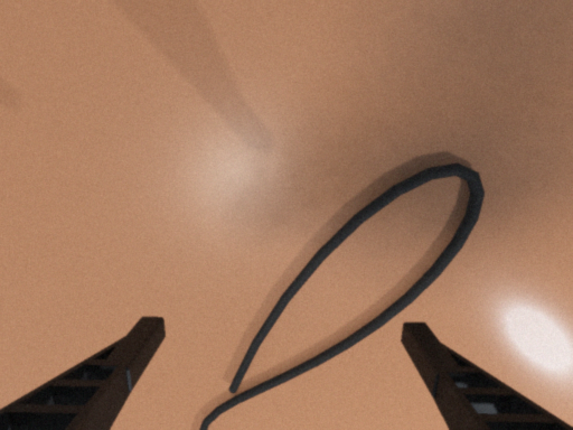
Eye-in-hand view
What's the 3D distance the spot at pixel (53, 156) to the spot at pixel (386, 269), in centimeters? Close to 19.1 cm.
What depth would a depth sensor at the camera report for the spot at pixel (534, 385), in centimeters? About 17.3 cm from the camera.
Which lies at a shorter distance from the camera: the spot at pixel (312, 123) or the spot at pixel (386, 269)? The spot at pixel (312, 123) is closer to the camera.
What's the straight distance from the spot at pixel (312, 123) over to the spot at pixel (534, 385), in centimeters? 19.7 cm or so.
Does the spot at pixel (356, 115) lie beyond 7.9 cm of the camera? Yes.
